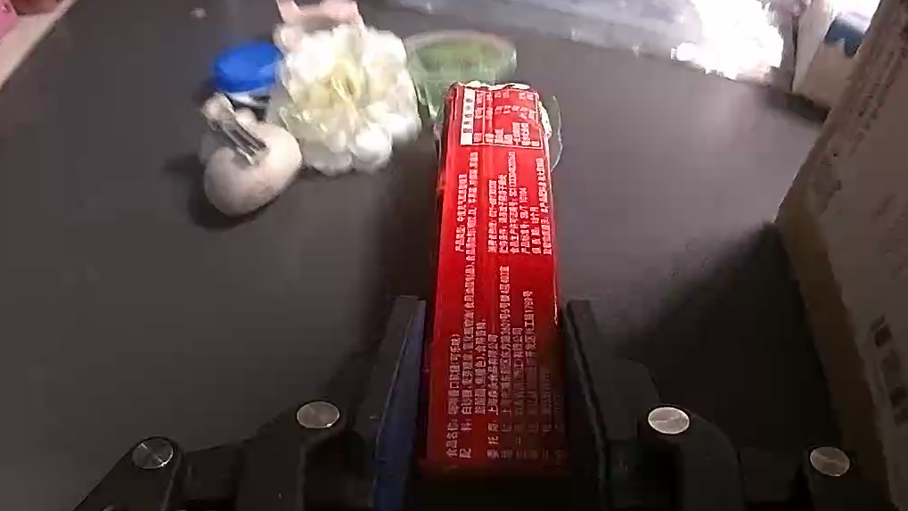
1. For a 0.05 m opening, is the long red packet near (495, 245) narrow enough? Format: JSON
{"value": true}
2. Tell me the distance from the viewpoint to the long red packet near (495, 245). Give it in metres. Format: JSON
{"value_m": 0.128}
